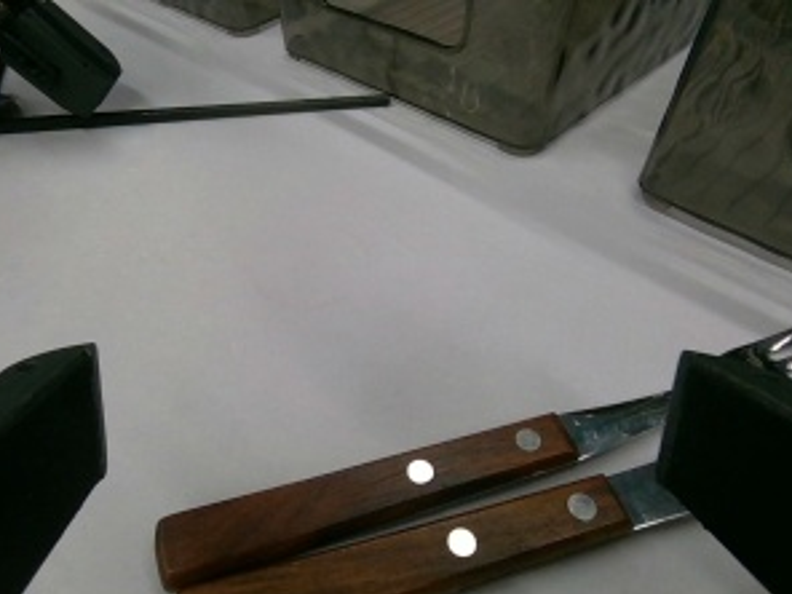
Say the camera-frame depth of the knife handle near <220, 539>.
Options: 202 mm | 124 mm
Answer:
124 mm
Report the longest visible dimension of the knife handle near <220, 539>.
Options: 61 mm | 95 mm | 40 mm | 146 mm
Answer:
95 mm
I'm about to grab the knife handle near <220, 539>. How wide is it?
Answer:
13 mm.
